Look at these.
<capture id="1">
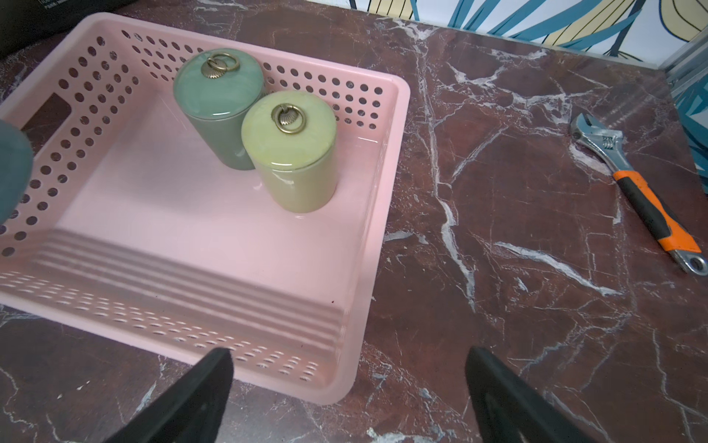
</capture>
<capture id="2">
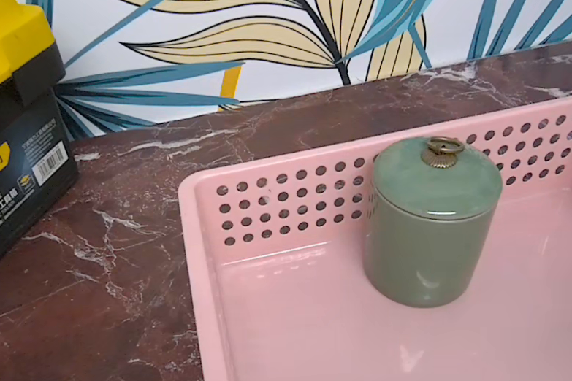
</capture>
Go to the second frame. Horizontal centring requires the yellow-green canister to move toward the left.
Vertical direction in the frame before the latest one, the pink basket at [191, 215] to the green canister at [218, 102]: up.
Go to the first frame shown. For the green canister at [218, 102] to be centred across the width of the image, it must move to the right.
